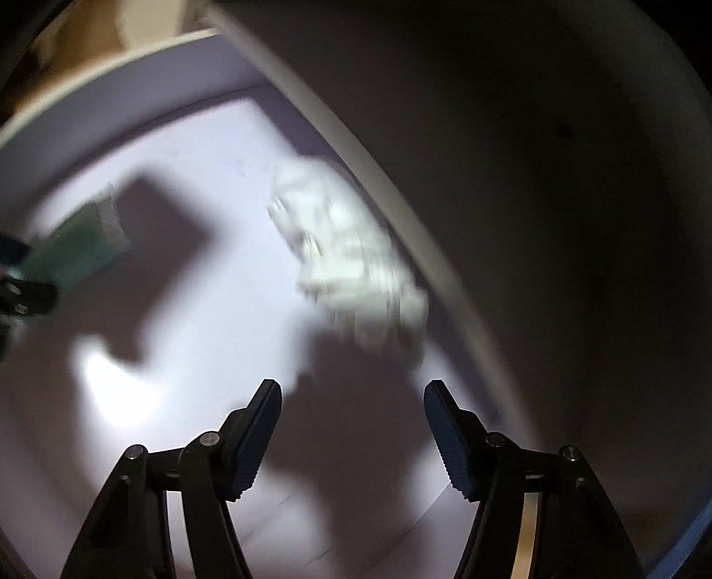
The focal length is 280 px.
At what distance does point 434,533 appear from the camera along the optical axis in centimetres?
16.1

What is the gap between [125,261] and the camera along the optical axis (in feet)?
0.417

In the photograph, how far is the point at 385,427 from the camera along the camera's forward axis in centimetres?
18.6

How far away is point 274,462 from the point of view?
0.465 ft

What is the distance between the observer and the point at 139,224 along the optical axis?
136 millimetres

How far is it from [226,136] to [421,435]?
0.948ft

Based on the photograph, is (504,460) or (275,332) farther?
(275,332)

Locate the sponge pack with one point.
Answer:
[80,244]

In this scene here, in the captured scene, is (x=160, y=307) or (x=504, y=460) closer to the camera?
(x=504, y=460)

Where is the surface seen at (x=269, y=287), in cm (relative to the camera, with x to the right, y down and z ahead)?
(-5.5, -0.2, 16.9)

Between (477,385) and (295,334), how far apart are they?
19.0 centimetres

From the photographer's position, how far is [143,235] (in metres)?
0.136

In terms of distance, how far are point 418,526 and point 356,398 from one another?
147 mm

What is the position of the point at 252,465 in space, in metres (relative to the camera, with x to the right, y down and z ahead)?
(-0.032, 0.054, 0.068)

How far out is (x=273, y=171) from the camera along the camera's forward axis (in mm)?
191

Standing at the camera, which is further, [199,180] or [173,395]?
[199,180]

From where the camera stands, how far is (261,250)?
0.566ft

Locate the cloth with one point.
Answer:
(350, 262)

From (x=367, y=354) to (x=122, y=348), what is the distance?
6.47 inches
